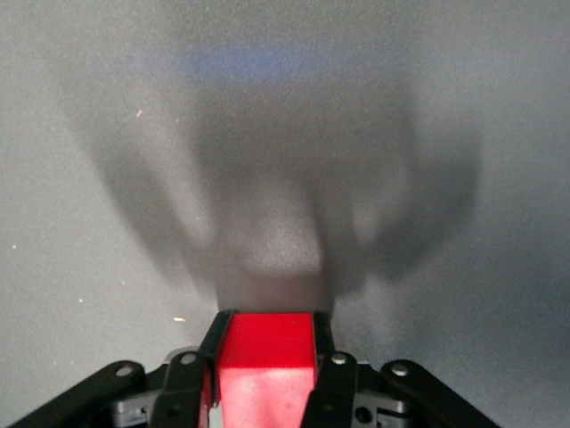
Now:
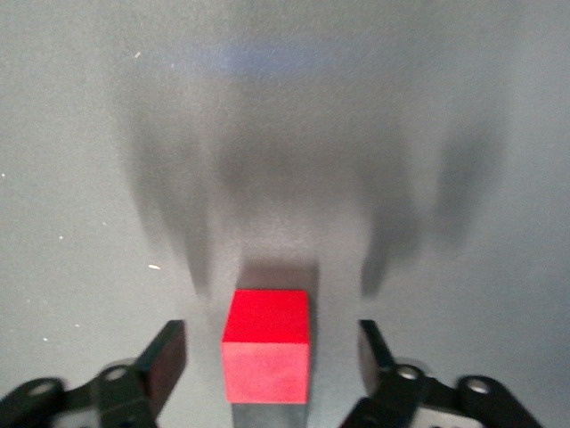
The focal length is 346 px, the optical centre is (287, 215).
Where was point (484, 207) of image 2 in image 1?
[521, 229]
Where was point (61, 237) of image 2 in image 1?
[81, 301]
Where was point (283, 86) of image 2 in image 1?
[298, 130]
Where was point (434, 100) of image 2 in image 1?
[461, 127]
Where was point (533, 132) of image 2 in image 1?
out of view
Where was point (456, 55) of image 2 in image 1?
[482, 78]
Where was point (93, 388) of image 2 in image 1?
on the gripper
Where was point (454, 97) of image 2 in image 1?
[483, 122]
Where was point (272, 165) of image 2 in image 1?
[293, 210]
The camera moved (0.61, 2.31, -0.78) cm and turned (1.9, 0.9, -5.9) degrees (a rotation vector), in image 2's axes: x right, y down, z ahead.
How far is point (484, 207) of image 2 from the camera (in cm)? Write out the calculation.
Match in image 1: (521, 229)
Lens distortion: small
Corrected for the turn = (521, 229) rotated by (-1.9, -0.9, 5.9) degrees = (511, 264)
Disparity in y = 264 - 207 = 57 px
Pixels from centre = 264 - 215 = 49 px
Depth = (focal length × move down - pixels from centre × move ahead) / disparity = (346 × 2.31 - 49 × (-0.78)) / 57 = (799.26 - (-38.22)) / 57 = 837.48 / 57 = 14.7 cm
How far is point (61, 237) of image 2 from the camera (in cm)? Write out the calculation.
Match in image 1: (81, 301)
Lens distortion: small
Corrected for the turn = (81, 301) rotated by (-1.9, -0.9, 5.9) degrees = (63, 292)
Disparity in y = 292 - 237 = 55 px
Pixels from centre = 292 - 215 = 77 px
Depth = (focal length × move down - pixels from centre × move ahead) / disparity = (346 × 2.31 - 77 × (-0.78)) / 55 = (799.26 - (-60.06)) / 55 = 859.32 / 55 = 15.6 cm
